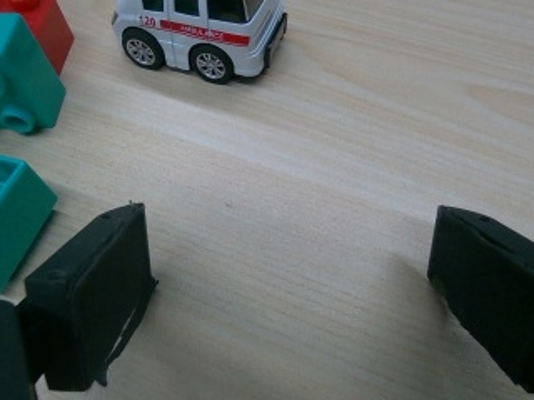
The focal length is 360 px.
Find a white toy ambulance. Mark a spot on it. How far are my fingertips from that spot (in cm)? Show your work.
Where the fingertips would meet: pixel (286, 220), depth ~ 11.2 cm
White toy ambulance: pixel (211, 37), depth ~ 12.5 cm
Forward = object depth - fingertip depth = 12.5 - 11.2 = 1.3 cm
Right of the fingertips ~ -2.5 cm
Down from the fingertips ~ -6.3 cm
Total distance = sqrt(forward**2 + right**2 + down**2) = sqrt(1.3**2 + (-2.5)**2 + (-6.3)**2) = 6.9 cm
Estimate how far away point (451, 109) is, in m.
0.136
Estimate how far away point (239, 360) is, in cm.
9.2
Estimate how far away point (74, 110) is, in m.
0.133
